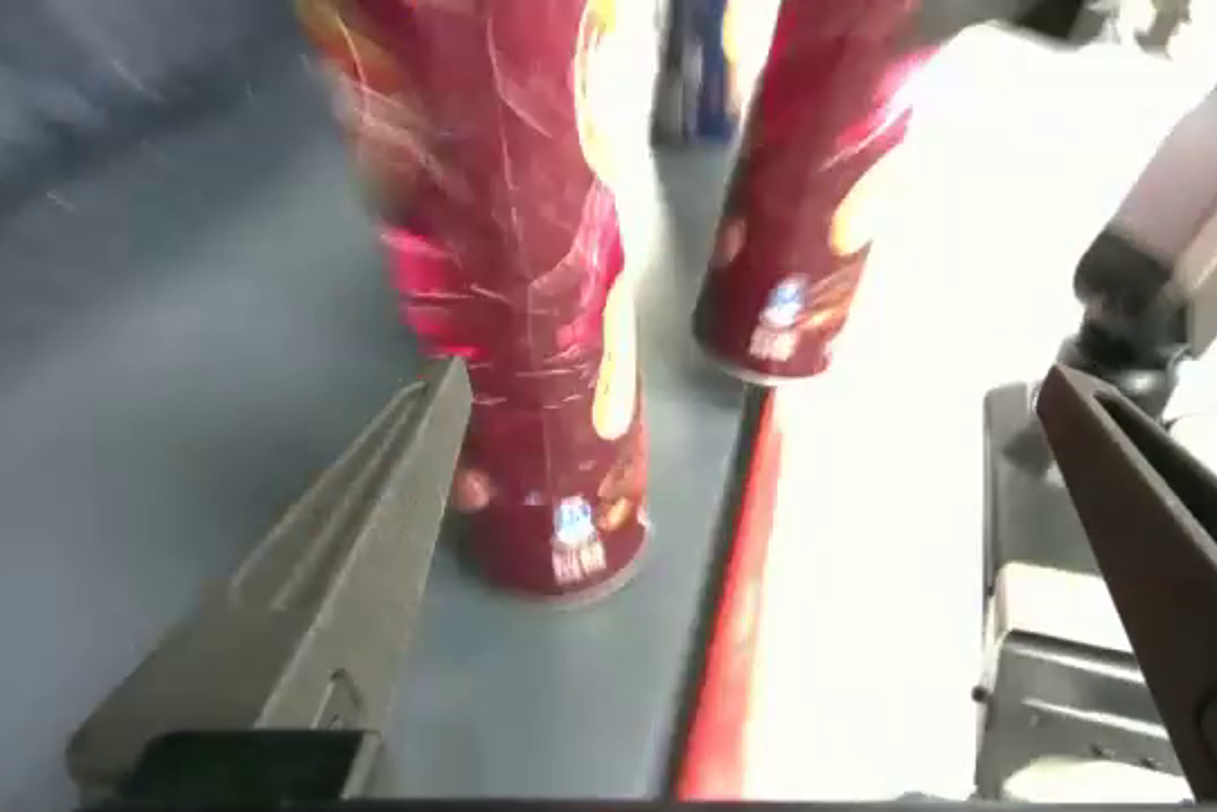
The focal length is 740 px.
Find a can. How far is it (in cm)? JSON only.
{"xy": [832, 104], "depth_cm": 25.7}
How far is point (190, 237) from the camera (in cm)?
37.6
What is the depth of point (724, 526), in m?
0.284
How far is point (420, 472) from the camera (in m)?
0.102
